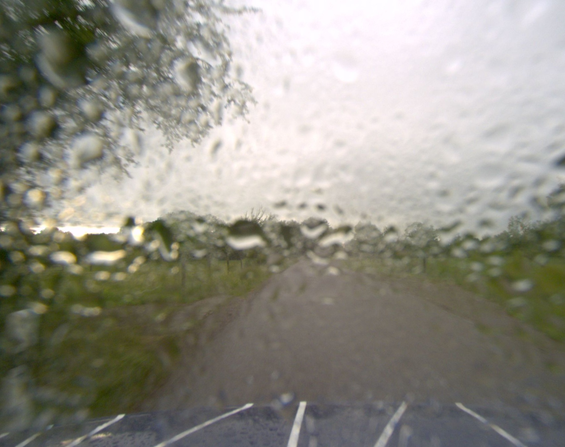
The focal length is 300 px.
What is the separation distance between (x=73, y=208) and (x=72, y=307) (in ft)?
14.2

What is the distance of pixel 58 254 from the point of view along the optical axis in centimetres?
403

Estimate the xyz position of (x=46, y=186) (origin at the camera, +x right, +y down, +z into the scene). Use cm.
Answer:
(-400, -60, 560)

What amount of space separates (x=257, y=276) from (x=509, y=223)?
80098 mm

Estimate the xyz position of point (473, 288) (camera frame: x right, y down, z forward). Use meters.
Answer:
(6.43, 2.17, 9.57)

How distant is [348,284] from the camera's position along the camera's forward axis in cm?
1246

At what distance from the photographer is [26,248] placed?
12.9 ft

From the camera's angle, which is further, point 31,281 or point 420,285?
point 420,285

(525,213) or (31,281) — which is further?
(525,213)

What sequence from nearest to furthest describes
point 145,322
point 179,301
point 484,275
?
point 145,322 → point 179,301 → point 484,275

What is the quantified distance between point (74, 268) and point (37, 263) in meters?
0.72

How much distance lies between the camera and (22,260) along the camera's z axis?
11.8 ft

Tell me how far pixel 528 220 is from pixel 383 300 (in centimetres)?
8300

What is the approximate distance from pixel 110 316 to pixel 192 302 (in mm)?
2123

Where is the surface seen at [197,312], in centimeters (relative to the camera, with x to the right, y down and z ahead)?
(-217, 235, 796)

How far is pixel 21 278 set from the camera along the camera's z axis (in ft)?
11.4

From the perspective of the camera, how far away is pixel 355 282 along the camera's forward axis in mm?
13138

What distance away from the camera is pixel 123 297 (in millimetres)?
9874

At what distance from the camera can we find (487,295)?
331 inches

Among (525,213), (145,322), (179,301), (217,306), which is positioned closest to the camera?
(145,322)

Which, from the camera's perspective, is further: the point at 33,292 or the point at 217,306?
the point at 217,306

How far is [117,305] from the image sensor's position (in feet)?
30.5

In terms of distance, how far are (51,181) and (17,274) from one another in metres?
1.88
